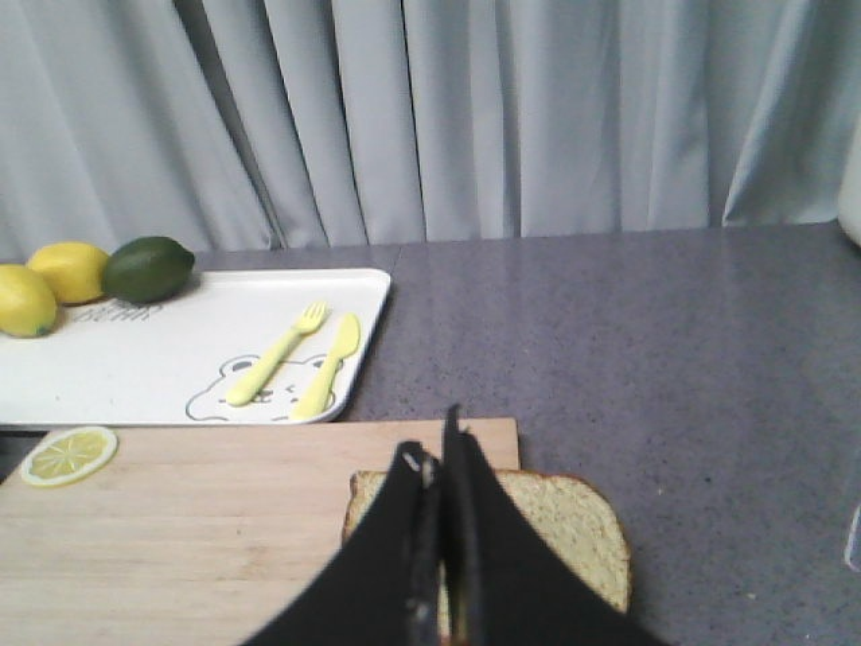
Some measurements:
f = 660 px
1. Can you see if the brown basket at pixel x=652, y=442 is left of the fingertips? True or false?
No brown basket in view, so I can't say.
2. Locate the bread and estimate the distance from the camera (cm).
x=579, y=532, 33.1 centimetres
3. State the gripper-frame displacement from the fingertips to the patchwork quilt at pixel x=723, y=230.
No patchwork quilt in view, so I can't say.
